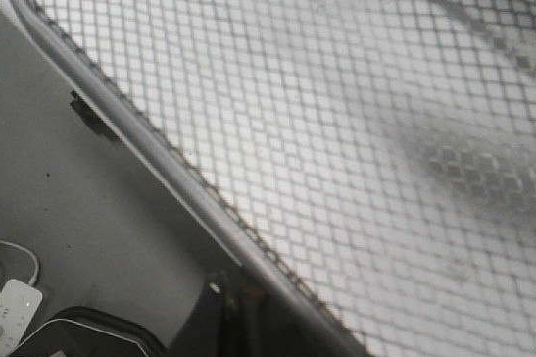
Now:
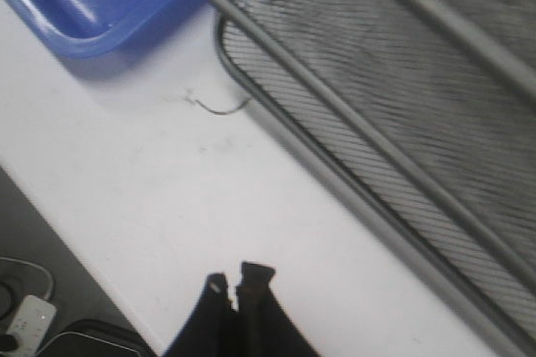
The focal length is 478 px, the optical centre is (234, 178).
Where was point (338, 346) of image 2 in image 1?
out of view
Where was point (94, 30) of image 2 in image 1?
out of view
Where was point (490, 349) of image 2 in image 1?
out of view
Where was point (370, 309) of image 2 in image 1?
out of view
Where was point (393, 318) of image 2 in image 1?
out of view
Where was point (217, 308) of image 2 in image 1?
on the gripper
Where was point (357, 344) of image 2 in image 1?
out of view
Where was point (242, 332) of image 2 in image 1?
on the gripper
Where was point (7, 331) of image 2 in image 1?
out of view
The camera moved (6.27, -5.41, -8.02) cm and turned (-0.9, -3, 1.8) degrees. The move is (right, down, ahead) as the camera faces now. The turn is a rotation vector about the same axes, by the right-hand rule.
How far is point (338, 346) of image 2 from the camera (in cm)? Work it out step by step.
In image 1: out of view, so can't triangulate
Depth ≈ 23.5 cm
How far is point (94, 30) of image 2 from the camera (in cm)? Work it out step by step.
In image 1: out of view, so can't triangulate
Depth ≈ 29.6 cm
